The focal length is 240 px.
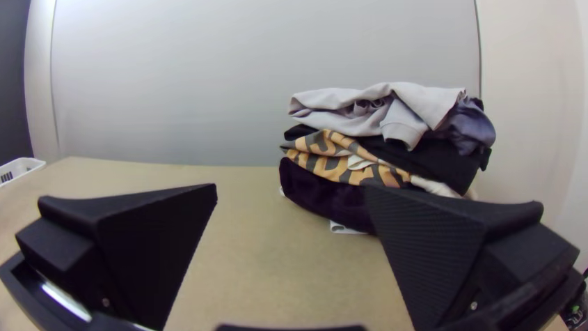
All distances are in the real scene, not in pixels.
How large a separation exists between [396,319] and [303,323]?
86 millimetres

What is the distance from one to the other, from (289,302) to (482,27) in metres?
0.874

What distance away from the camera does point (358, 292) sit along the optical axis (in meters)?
0.218

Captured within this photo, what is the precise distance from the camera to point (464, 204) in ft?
0.189

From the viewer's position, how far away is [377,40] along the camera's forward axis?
21.99 inches

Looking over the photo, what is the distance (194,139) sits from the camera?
0.707 meters

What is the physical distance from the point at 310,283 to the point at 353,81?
533 mm

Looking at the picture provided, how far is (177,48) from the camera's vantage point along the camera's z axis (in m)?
0.611

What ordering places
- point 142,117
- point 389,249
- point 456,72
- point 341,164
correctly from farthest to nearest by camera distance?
point 142,117, point 456,72, point 341,164, point 389,249

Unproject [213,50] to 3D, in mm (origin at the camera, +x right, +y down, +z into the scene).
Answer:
(-237, -327, 607)

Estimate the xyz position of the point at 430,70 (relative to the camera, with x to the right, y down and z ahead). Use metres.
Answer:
(0.399, -0.260, 0.571)

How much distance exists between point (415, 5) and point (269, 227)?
681mm

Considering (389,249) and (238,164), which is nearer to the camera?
(389,249)

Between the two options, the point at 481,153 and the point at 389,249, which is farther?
the point at 481,153

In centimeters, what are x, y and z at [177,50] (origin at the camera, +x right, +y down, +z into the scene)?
(-36.6, -34.3, 61.4)

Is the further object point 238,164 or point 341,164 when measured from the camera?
point 238,164

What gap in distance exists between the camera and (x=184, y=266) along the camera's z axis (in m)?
0.077

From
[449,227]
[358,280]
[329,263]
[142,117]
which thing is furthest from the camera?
[142,117]

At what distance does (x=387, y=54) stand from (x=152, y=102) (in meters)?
0.749

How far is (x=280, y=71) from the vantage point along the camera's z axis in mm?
615

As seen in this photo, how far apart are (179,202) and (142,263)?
26 millimetres

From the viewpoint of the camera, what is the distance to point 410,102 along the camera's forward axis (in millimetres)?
260

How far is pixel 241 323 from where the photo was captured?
18.6 cm
